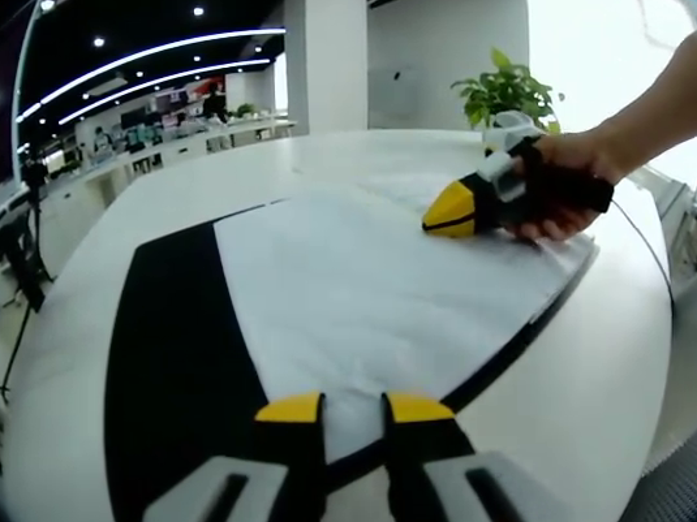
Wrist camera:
Camera distance of the spot at pixel (365, 112) (centimetres)? Leave out the unit.
Answer:
281.3
Camera distance of the blank page at (351, 284) (centimetres)? Leave out the unit.
Answer:
19.3
Camera distance of the spot at pixel (433, 357) (centimetres)? Leave out the unit.
Answer:
13.6
Camera distance of the spot at pixel (474, 73) (centimetres)? Leave out the unit.
Answer:
210.8
